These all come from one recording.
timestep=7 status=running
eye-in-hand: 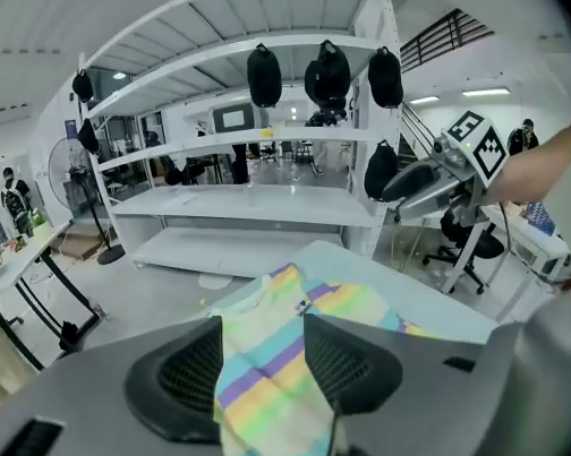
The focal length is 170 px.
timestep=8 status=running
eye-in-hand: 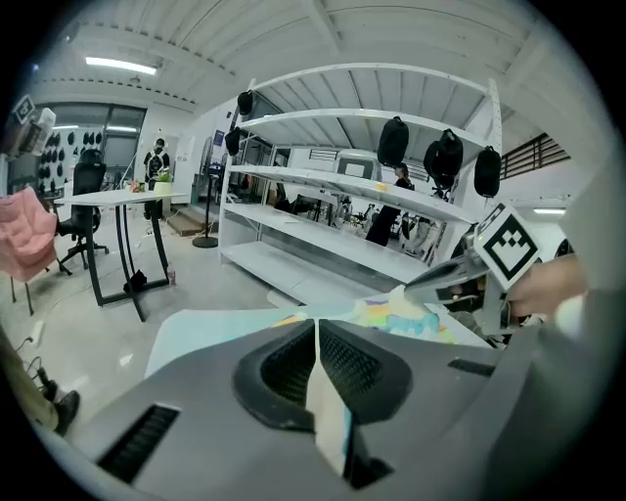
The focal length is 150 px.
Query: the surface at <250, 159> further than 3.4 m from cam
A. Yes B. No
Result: A
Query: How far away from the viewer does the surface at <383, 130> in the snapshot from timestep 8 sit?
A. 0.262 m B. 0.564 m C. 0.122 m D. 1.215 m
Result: B
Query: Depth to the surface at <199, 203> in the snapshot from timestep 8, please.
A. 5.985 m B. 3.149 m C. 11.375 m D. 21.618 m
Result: B
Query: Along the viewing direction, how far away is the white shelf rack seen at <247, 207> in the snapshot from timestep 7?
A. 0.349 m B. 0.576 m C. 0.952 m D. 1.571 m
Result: C
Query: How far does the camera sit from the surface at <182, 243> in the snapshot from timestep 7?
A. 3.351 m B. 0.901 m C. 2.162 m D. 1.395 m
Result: D
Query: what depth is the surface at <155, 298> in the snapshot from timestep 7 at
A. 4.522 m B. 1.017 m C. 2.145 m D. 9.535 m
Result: B
